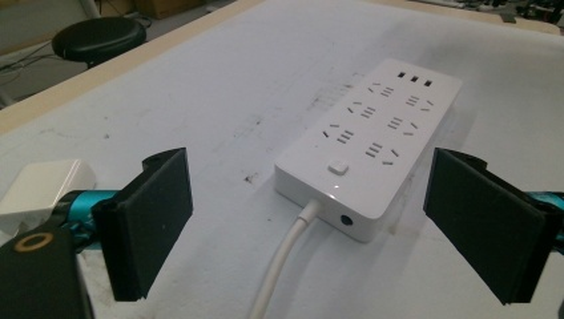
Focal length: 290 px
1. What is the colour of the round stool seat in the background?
The seat of the stool is black.
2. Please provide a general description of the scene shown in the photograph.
A power strip with several outlets and a cable lies on a tabletop between the two jaws of a gripper. Another small object rests on the table at the left, and a round stool stands in the background.
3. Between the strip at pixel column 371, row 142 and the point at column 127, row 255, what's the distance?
The distance is about 19.8 cm.
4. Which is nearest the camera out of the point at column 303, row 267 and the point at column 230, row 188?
The point at column 303, row 267 is the nearer one.
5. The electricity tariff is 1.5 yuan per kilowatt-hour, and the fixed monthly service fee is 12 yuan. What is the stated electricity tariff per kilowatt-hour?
1.5 yuan per kilowatt-hour
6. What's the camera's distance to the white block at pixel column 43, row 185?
The depth is 20.3 cm.
